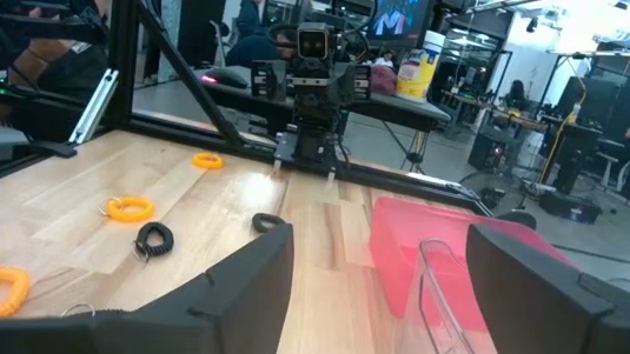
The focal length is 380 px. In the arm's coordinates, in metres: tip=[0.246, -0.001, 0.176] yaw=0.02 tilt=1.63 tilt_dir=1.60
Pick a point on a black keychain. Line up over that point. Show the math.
Black keychain: pixel (145, 249)
Spot straight below the gripper: below the picture
Offset right in the picture ~ -0.172 m
Offset up in the picture ~ 0.248 m
Picture right, in the arm's axes = (cos(yaw), sin(yaw)) = (cos(0.02), sin(0.02)) = (1.000, 0.020)
Picture up, in the arm's axes = (-sin(yaw), cos(yaw)) = (-0.020, 1.000)
Move = offset right * picture right + offset up * picture up = -0.172 * (1.000, 0.020) + 0.248 * (-0.020, 1.000) = (-0.177, 0.245) m
Goal = tip + move = (0.246, -0.001) + (-0.177, 0.245) = (0.069, 0.244) m
Length of the move = sqrt((-0.177)**2 + 0.245**2) = 0.302 m
Lined up already (within 0.02 m)? 0.302 >= 0.02, so no
